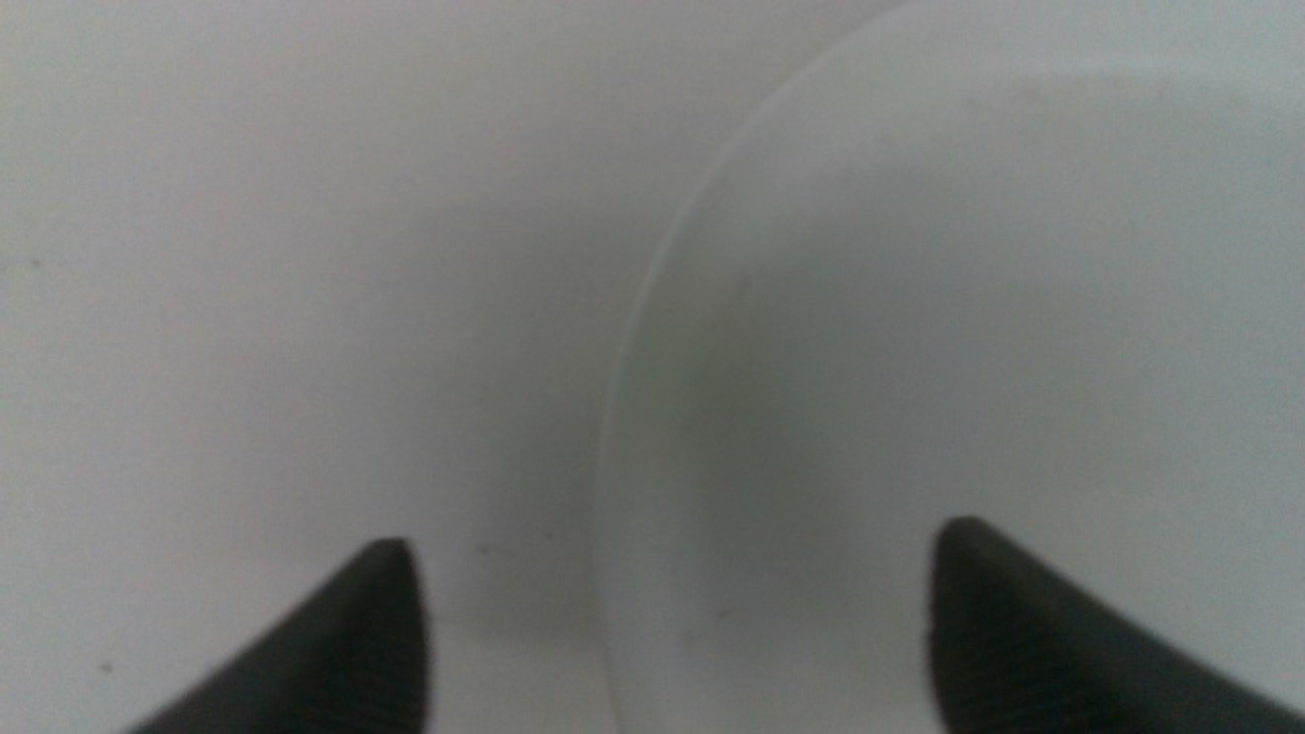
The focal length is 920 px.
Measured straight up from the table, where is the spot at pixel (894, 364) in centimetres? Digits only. 0.0
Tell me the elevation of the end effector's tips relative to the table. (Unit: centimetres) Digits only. 2.8
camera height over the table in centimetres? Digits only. 14.8
